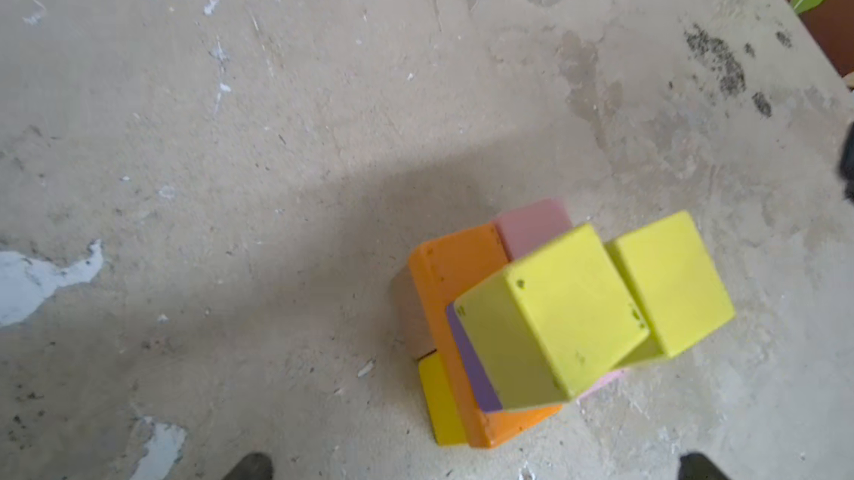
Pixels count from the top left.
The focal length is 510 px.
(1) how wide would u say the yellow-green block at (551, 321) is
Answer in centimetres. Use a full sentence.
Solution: The estimated width of the yellow-green block at (551, 321) is 3.9 cm.
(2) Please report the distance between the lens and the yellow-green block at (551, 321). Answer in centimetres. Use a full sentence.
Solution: The yellow-green block at (551, 321) appears at a camera distance of 11.0 cm.
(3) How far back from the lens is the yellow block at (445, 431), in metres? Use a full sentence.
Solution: The yellow block at (445, 431) appears at a camera distance of 0.169 m.
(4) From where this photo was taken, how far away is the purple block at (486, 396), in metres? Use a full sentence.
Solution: The z-distance from the camera to the purple block at (486, 396) is 0.137 m.
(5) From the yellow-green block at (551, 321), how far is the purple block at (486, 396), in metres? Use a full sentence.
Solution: The estimated distance from the purple block at (486, 396) to the yellow-green block at (551, 321) is 0.039 m.
